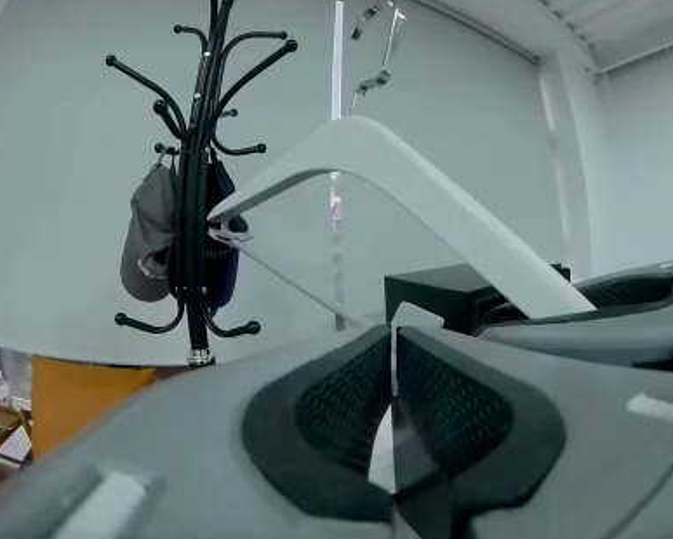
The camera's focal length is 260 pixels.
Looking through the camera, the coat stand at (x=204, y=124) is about 41.5 centimetres away.
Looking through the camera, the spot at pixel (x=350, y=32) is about 90.4 centimetres away.
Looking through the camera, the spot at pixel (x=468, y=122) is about 115.3 centimetres away.
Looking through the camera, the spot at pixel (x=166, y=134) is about 78.7 centimetres away.
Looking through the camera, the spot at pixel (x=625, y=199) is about 155.8 centimetres away.
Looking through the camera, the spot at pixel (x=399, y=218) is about 108.1 centimetres away.
